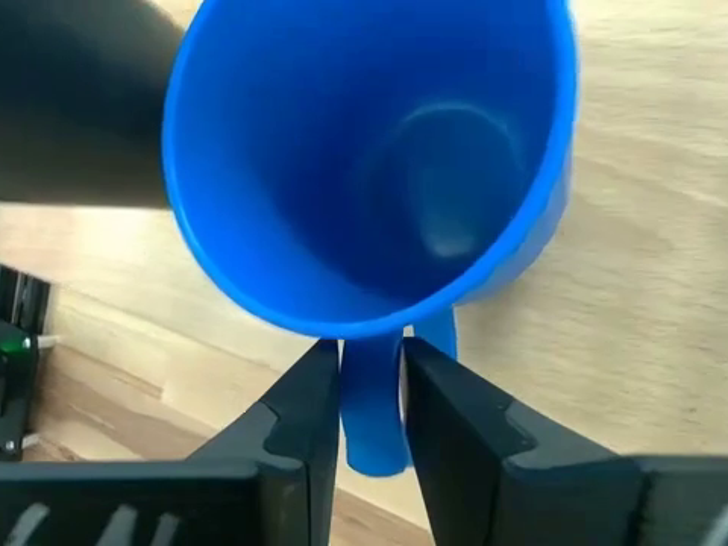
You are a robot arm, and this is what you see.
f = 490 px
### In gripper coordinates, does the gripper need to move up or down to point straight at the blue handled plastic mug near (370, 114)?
Up.

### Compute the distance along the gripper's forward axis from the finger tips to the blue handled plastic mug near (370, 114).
5.8 cm.

